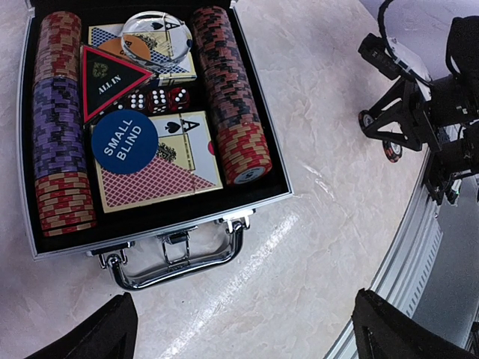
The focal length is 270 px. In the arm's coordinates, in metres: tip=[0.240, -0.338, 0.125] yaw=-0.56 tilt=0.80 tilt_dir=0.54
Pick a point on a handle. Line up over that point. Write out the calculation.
Handle: at (175, 269)
Spot straight below the gripper: (183, 277)
Error right in the picture ~ -0.006 m
Error up in the picture ~ 0.006 m
Picture right, in the arm's axes = (cos(yaw), sin(yaw)) = (cos(-0.56), sin(-0.56)) = (0.847, -0.531)
Picture up, in the arm's axes = (-sin(yaw), cos(yaw)) = (0.531, 0.847)
Move = error right * picture right + error up * picture up = -0.006 * (0.847, -0.531) + 0.006 * (0.531, 0.847) = (-0.002, 0.008) m
New position = tip + move = (0.240, -0.338) + (-0.002, 0.008) = (0.238, -0.330) m
Distance to move = sqrt((-0.002)**2 + 0.008**2) = 0.008 m
Already lined up (within 0.02 m)? 0.008 < 0.02, so yes
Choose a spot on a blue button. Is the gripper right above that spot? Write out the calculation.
Blue button: at (125, 134)
Spot straight below the gripper: (183, 277)
Error right in the picture ~ -0.050 m
Error up in the picture ~ 0.101 m
Picture right, in the arm's axes = (cos(yaw), sin(yaw)) = (cos(-0.56), sin(-0.56)) = (0.847, -0.531)
Picture up, in the arm's axes = (-sin(yaw), cos(yaw)) = (0.531, 0.847)
Move = error right * picture right + error up * picture up = -0.050 * (0.847, -0.531) + 0.101 * (0.531, 0.847) = (0.011, 0.112) m
New position = tip + move = (0.240, -0.338) + (0.011, 0.112) = (0.251, -0.226) m
Distance to move = sqrt(0.011**2 + 0.112**2) = 0.113 m
Lined up (within 0.02 m)? 0.113 >= 0.02, so no
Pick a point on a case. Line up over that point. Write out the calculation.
Case: at (168, 221)
Spot straight below the gripper: (183, 277)
Error right in the picture ~ -0.015 m
Error up in the picture ~ 0.043 m
Picture right, in the arm's axes = (cos(yaw), sin(yaw)) = (cos(-0.56), sin(-0.56)) = (0.847, -0.531)
Picture up, in the arm's axes = (-sin(yaw), cos(yaw)) = (0.531, 0.847)
Move = error right * picture right + error up * picture up = -0.015 * (0.847, -0.531) + 0.043 * (0.531, 0.847) = (0.010, 0.044) m
New position = tip + move = (0.240, -0.338) + (0.010, 0.044) = (0.250, -0.294) m
Distance to move = sqrt(0.010**2 + 0.044**2) = 0.045 m
Already lined up (within 0.02 m)? 0.045 >= 0.02, so no
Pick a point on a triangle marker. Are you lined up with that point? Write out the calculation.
Triangle marker: at (110, 76)
Spot straight below the gripper: (183, 277)
Error right in the picture ~ -0.067 m
Error up in the picture ~ 0.141 m
Picture right, in the arm's axes = (cos(yaw), sin(yaw)) = (cos(-0.56), sin(-0.56)) = (0.847, -0.531)
Picture up, in the arm's axes = (-sin(yaw), cos(yaw)) = (0.531, 0.847)
Move = error right * picture right + error up * picture up = -0.067 * (0.847, -0.531) + 0.141 * (0.531, 0.847) = (0.018, 0.155) m
New position = tip + move = (0.240, -0.338) + (0.018, 0.155) = (0.258, -0.183) m
Distance to move = sqrt(0.018**2 + 0.155**2) = 0.156 m
Lined up (within 0.02 m)? 0.156 >= 0.02, so no
